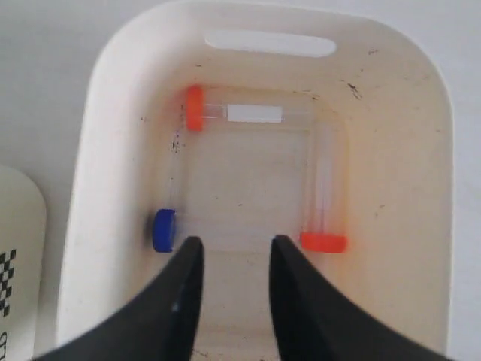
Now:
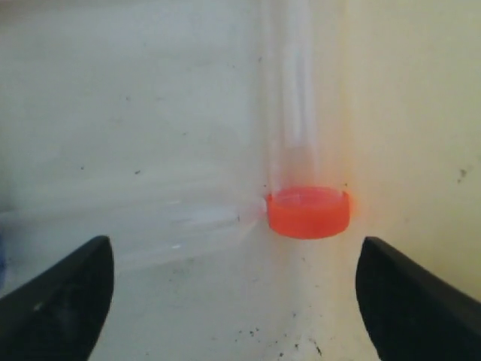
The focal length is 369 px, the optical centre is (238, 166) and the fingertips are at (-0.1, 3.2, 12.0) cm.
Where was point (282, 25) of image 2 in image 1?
[318, 149]
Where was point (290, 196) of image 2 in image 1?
[312, 231]
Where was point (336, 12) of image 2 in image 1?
[346, 146]
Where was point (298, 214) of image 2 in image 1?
[313, 237]
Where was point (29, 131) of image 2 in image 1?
[201, 180]
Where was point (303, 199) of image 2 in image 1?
[319, 233]
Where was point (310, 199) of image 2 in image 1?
[323, 233]
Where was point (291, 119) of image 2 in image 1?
[318, 195]
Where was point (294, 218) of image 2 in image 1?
[311, 239]
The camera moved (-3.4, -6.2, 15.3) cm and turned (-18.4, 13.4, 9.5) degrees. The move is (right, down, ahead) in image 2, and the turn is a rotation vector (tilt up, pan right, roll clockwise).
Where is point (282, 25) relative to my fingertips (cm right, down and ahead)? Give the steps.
Same point in image 1: (318, 149)
Lens distortion: small
With the camera's turn undone = (318, 149) rotated by (18.4, -13.4, -9.5) degrees = (218, 19)
Shift in x = 218 − 282 = -64 px
Pixels from centre = 218 − 238 = -20 px
Depth = (focal length × move right − pixels from centre × move ahead) / shift = (369 × (-3.4) − (-20) × 15.3) / (-64) = (-1254.6 − (-306)) / (-64) = -948.6 / (-64) = 14.8 cm
Right of the camera = (x − centre x) × depth / focal length = (282 − 238) × 14.8 / 369 = 1.8 cm
Down from the camera = (y − centre y) × depth / focal length = (25 − 166) × 14.8 / 369 = -5.7 cm
From the fingertips = (right, down, depth) − fingertips = (1.8, -5.7, 14.8) − (-0.1, 3.2, 12.0) = (1.9, -8.9, 2.8) cm
Is that point where the fingertips would close? no
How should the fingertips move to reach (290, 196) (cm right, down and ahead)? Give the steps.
Same point in image 1: (312, 231)
Lens distortion: small
With the camera's turn undone = (312, 231) rotated by (18.4, -13.4, -9.5) degrees = (224, 106)
Shift in y = 106 − 196 = -90 px
Pixels from centre = 106 − 166 = -60 px
Depth = (focal length × move down − pixels from centre × move ahead) / shift = (369 × (-6.2) − (-60) × 15.3) / (-90) = (-2287.8 − (-918)) / (-90) = -1369.8 / (-90) = 15.2 cm
Right of the camera = (x − centre x) × depth / focal length = (290 − 238) × 15.2 / 369 = 2.1 cm
Down from the camera = (y − centre y) × depth / focal length = (196 − 166) × 15.2 / 369 = 1.2 cm
From the fingertips = (right, down, depth) − fingertips = (2.1, 1.2, 15.2) − (-0.1, 3.2, 12.0) = (2.2, -2.0, 3.2) cm
Is that point where the fingertips would close? no
